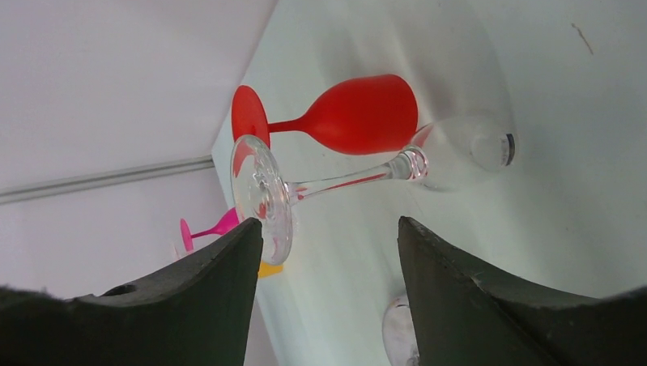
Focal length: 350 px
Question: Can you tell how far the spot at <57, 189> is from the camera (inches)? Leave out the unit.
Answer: 33.2

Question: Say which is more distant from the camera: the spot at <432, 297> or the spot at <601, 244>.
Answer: spot at <601, 244>

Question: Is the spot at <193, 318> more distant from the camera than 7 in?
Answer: no

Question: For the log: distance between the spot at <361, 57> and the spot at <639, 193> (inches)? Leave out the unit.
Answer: 11.4

